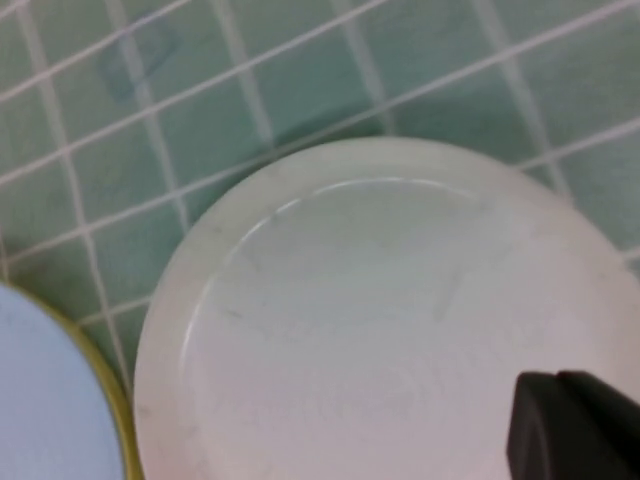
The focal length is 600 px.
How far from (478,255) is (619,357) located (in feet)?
0.197

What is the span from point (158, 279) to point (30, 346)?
73mm

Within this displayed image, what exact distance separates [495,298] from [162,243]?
0.492 feet

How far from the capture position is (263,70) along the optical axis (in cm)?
27.7

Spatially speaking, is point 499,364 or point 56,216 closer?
point 499,364

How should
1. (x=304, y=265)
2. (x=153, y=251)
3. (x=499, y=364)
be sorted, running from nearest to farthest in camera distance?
(x=499, y=364) < (x=304, y=265) < (x=153, y=251)

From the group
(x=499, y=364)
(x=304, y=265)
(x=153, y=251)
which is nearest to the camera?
(x=499, y=364)

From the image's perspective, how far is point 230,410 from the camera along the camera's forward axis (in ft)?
0.855

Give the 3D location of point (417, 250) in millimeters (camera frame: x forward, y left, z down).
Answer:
(244, -43, 1)

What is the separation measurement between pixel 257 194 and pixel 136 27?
0.116m

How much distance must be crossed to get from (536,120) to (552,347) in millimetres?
88

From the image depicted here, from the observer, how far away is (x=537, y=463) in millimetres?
98

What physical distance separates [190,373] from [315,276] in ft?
0.227

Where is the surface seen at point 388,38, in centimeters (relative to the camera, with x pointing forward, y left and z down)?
(26.1, -3.3, -9.0)

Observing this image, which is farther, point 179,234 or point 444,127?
point 179,234

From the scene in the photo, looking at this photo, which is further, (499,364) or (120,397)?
(120,397)

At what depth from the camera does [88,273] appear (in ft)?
0.960

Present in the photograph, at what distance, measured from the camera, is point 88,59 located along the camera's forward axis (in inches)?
12.02

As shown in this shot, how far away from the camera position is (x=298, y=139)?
0.268 meters

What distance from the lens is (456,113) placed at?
0.249 metres

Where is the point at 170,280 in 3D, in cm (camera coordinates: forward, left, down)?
(25.8, 6.0, 1.4)

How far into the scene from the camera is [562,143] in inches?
9.30

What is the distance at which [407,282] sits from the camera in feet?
0.801
